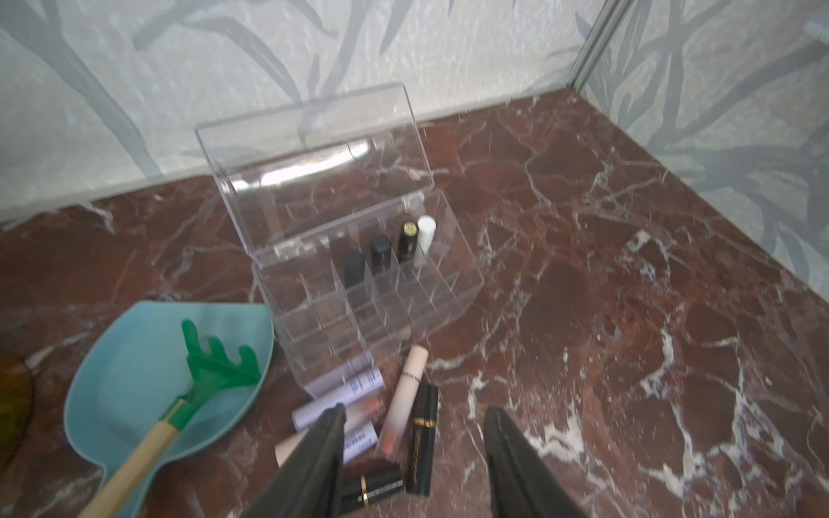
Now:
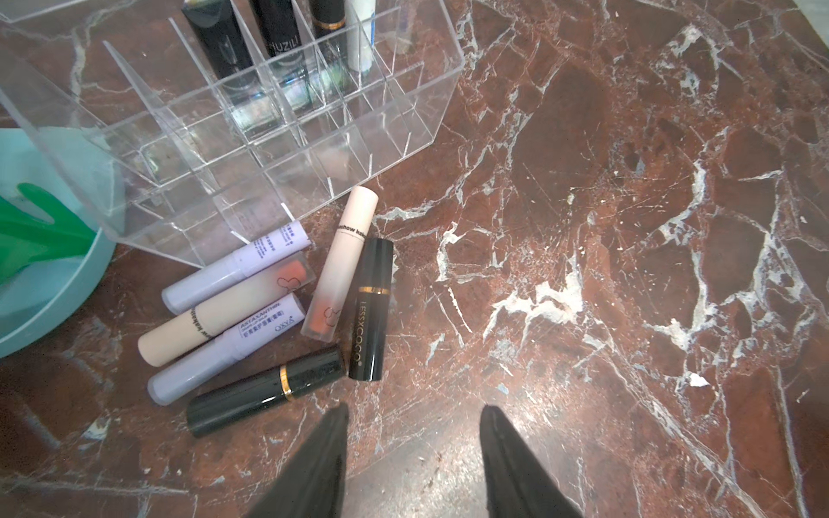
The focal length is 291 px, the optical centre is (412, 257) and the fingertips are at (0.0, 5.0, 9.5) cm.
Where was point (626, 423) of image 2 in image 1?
out of view
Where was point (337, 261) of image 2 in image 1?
[401, 399]
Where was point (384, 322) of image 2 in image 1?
[432, 450]
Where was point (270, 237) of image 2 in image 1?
[360, 379]
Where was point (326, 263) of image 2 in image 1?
[393, 399]
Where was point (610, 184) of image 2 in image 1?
[595, 346]
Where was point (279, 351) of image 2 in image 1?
[359, 465]
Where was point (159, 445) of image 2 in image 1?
out of view
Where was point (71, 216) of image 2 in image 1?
[253, 362]
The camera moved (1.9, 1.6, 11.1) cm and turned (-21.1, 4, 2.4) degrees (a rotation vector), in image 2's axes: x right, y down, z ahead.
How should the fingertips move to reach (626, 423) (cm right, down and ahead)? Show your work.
Match in image 1: out of view, so can't triangulate
Depth: about 20.5 cm
Right of the camera: about 15.1 cm
Down from the camera: about 11.0 cm
Offset = (right, down, depth) - fingertips = (15.1, 11.0, 20.5) - (0.0, 5.0, 9.5) = (15.1, 6.0, 11.0) cm
Between the fingers? no
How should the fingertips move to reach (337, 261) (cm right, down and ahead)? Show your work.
Match in image 1: (401, 399)
Lens distortion: small
Corrected for the turn = (401, 399) rotated by (21.1, -4, -2.4) degrees = (386, 283)
Parallax in x = 386 - 337 = 49 px
Pixels from centre = 386 - 412 = -26 px
Depth = (focal length * move right - pixels from centre * move ahead) / parallax = (291 * 1.9 - (-26) * 11.1) / 49 = (552.9 - (-288.6)) / 49 = 841.5 / 49 = 17.2 cm
Right of the camera = (x - centre x) * depth / focal length = (337 - 412) * 17.2 / 291 = -4.4 cm
Down from the camera = (y - centre y) * depth / focal length = (261 - 257) * 17.2 / 291 = 0.2 cm
Offset = (right, down, depth) - fingertips = (-4.4, 0.2, 17.2) - (0.0, 5.0, 9.5) = (-4.4, -4.8, 7.7) cm
Between the fingers? no
